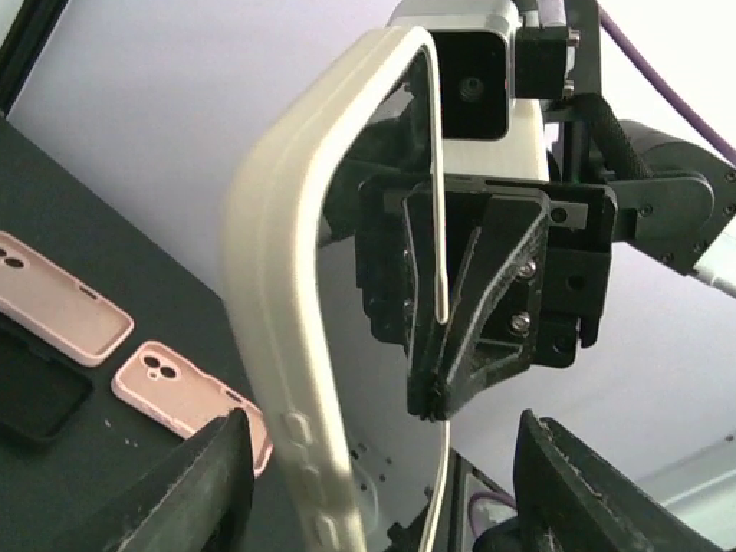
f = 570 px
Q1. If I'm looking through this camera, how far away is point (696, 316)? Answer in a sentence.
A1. The depth is 660 mm.

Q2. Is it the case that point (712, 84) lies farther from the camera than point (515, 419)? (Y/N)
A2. N.

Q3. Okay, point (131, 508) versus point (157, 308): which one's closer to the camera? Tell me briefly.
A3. Looks like point (131, 508).

